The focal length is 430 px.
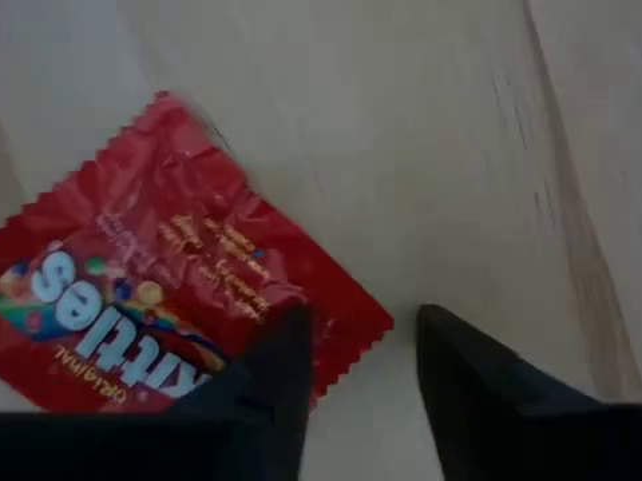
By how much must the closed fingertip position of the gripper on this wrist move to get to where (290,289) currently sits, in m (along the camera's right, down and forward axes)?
(-0.015, -0.008, -0.014)

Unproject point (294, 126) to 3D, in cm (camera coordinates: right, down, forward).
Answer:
(-0.6, -2.6, 10.0)

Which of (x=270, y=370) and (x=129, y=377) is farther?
(x=129, y=377)

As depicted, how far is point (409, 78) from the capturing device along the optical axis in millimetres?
97

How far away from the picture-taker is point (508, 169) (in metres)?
0.099

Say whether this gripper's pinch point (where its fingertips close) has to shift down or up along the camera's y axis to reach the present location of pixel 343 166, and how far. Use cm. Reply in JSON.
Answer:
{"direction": "up", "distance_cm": 3.6}

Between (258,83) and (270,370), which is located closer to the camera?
(270,370)

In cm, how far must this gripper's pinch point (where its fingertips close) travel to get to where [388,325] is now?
1.0

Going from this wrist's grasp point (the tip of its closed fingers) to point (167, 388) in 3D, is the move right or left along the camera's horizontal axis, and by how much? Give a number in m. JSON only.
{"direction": "left", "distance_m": 0.042}

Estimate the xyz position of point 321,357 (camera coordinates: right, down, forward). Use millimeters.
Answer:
(0, 26, 99)

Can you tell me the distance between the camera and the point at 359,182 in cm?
10.1

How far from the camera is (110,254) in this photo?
93 millimetres

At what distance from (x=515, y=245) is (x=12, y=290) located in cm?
11.4

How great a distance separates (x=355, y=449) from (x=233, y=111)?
0.087 metres

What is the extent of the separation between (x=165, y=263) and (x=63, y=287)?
2.4cm

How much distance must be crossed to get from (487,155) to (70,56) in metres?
0.099

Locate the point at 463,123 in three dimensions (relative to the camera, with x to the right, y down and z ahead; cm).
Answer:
(3.2, -2.6, 9.8)

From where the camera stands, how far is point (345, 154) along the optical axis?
0.100m

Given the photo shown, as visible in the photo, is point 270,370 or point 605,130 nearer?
point 270,370

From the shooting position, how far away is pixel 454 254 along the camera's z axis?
102 mm

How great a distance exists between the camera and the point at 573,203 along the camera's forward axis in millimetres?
99

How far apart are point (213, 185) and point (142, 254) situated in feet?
0.071

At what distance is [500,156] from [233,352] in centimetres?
7.4

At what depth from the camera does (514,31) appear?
9.5 cm

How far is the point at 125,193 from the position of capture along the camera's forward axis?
9.3 centimetres
